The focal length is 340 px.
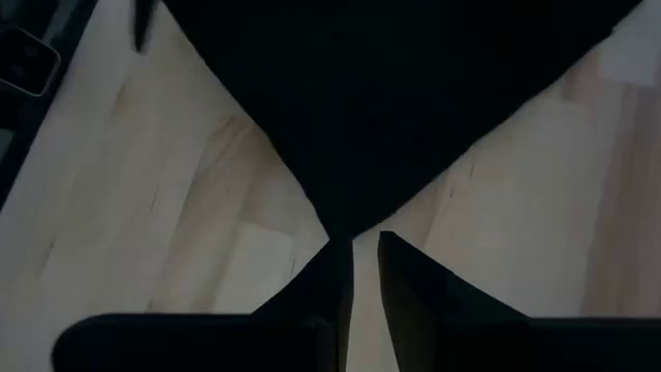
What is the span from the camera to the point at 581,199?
9.40 inches

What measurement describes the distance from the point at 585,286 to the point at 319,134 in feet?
0.707

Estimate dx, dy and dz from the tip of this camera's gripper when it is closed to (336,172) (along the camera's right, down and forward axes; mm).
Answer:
(-7, -30, 141)

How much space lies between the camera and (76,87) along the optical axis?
29.3 cm

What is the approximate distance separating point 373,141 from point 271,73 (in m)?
0.100

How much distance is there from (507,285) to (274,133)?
0.668 ft

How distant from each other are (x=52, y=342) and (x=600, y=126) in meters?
0.445

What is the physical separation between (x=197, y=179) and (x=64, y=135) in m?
0.130

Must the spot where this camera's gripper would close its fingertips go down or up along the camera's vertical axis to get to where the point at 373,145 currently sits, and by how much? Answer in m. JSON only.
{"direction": "up", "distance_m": 0.050}

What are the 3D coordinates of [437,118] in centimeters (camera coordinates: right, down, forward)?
(8.0, -5.2, 25.1)

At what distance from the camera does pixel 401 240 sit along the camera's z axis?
98 millimetres

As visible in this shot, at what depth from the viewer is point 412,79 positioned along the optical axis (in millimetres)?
257

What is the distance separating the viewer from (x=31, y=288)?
260mm

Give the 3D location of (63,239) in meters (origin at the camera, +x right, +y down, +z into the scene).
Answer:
(-0.216, 0.042, 0.267)

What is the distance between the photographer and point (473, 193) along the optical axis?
0.810 feet

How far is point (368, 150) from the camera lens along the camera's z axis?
0.250 meters

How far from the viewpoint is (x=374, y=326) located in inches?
9.24

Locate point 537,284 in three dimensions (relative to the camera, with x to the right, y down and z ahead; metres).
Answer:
(0.144, 0.067, 0.230)

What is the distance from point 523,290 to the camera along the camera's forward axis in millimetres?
230

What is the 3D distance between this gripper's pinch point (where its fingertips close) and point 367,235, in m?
0.141

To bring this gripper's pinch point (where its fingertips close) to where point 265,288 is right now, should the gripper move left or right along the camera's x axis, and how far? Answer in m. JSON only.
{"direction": "left", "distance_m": 0.058}

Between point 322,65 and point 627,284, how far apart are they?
268 mm
